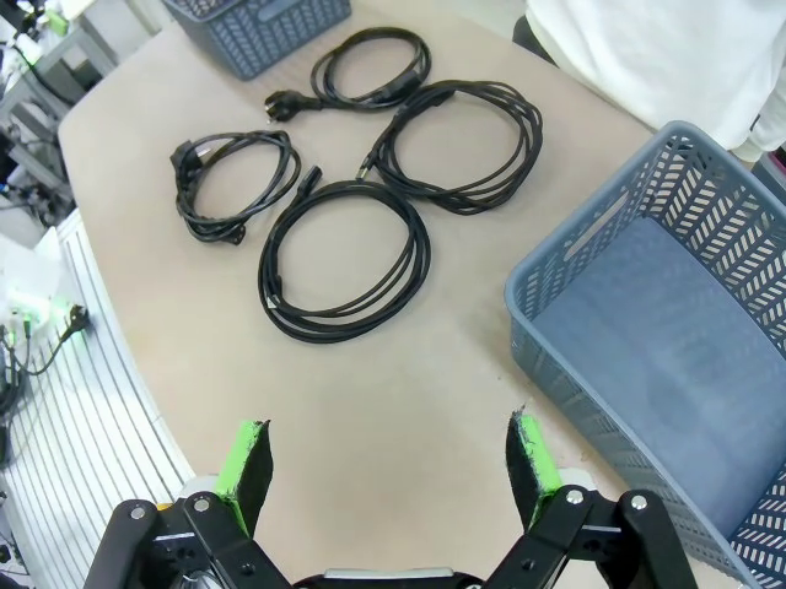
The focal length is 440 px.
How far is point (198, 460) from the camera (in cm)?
38.4
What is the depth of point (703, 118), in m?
0.370
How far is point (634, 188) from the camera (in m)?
0.300
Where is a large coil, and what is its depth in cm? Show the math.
Position in the image: (345, 257)
Edges: (292, 337), (390, 190)
Span in the image = √((390 − 292)² + (337 − 190)²) = 177 px
True span ≈ 17.2 cm
Distance from the camera = focal length × true span ÷ span in the image = 440 × 17.2 ÷ 177 = 42.8 cm
